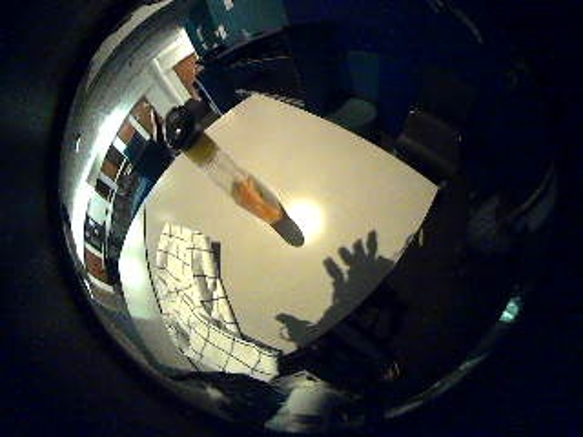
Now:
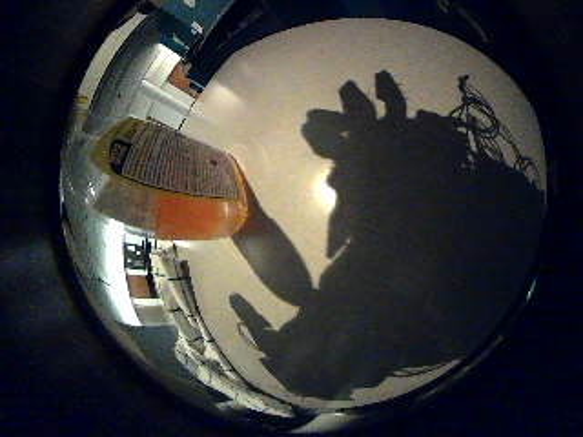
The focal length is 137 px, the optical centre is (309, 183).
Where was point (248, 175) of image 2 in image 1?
[281, 202]
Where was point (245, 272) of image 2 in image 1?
[276, 237]
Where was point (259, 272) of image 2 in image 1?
[283, 236]
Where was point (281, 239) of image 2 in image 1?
[294, 224]
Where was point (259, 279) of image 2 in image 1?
[283, 239]
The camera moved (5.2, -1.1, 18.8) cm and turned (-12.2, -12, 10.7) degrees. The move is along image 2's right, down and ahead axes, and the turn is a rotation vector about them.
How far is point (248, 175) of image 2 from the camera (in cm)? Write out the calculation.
Match in image 1: (281, 202)
Lens distortion: small
Corrected for the turn = (281, 202) rotated by (12.2, 12, -10.7) degrees = (311, 175)
Shift in x = 311 - 248 = 63 px
Pixels from centre = 311 - 309 = 2 px
Depth = (focal length × move right - pixels from centre × move ahead) / shift = (137 × 5.2 - 2 × 18.8) / 63 = (712.4 - 37.6) / 63 = 674.8 / 63 = 10.7 cm
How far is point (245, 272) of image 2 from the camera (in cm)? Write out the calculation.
Match in image 1: (276, 237)
Lens distortion: too large to triangulate
Estimated depth ≈ 8.2 cm
